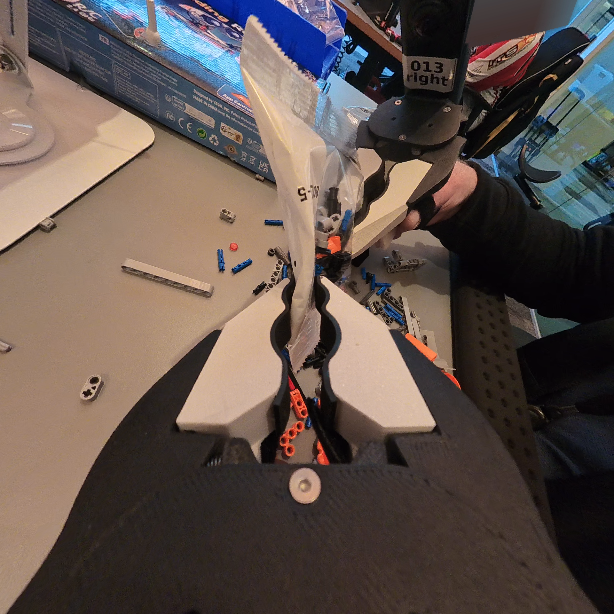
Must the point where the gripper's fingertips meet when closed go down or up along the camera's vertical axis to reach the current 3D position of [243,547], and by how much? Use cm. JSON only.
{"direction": "down", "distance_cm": 5.4}

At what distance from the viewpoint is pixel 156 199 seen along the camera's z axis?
25.4 cm

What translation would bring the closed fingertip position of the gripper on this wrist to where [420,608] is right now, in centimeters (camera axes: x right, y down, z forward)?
(1.6, 5.8, -11.5)

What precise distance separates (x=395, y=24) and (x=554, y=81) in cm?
91.8

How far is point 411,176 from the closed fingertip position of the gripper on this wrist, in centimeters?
12.3

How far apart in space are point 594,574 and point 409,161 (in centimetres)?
37.7

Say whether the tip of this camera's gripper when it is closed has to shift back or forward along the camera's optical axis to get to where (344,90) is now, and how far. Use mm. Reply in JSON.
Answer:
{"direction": "forward", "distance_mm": 427}

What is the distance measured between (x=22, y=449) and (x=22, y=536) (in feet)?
0.137

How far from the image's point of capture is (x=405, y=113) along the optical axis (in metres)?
0.213

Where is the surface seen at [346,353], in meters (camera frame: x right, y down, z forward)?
(0.013, 0.015, 0.084)

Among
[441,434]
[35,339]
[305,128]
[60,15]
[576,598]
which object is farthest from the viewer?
[60,15]

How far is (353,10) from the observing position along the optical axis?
4.014 feet

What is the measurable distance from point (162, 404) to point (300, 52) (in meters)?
0.528

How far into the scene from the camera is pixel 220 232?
266 mm

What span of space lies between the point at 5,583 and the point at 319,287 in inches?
8.05

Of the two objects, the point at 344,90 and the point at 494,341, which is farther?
the point at 344,90

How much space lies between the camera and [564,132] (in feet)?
10.298

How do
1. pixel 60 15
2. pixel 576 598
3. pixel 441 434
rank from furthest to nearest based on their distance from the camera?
pixel 60 15 → pixel 441 434 → pixel 576 598

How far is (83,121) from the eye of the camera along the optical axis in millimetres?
256

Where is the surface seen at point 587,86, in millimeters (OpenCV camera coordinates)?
(2943, -2306, 2698)

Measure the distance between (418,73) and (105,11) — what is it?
318 mm

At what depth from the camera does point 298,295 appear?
0.114 metres

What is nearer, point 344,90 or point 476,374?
point 476,374

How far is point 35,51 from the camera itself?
270 millimetres

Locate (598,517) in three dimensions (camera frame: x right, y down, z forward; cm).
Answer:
(26.0, 18.8, 23.0)

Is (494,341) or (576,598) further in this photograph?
(494,341)

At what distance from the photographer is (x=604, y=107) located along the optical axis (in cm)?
264.7
